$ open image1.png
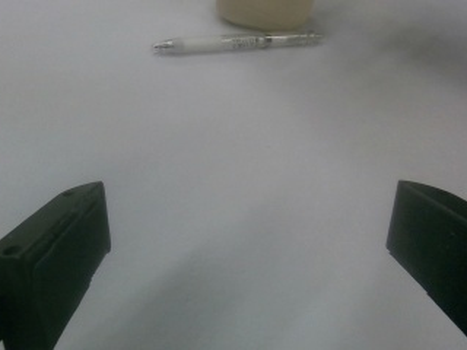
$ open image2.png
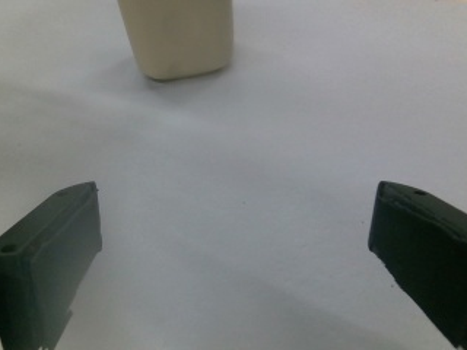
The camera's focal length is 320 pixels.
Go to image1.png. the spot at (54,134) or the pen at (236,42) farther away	the pen at (236,42)
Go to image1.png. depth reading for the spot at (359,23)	320 mm
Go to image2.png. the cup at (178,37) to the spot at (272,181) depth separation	43 mm
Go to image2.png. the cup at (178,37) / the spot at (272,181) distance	129 mm
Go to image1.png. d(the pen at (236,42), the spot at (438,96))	165 mm
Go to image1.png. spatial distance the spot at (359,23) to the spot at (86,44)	257 mm
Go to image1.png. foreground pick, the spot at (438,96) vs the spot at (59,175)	the spot at (59,175)
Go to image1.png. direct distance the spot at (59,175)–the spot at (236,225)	96 mm
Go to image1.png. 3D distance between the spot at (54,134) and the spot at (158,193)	73 mm
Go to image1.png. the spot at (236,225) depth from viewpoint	159 mm
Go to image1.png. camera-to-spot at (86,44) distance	235 mm
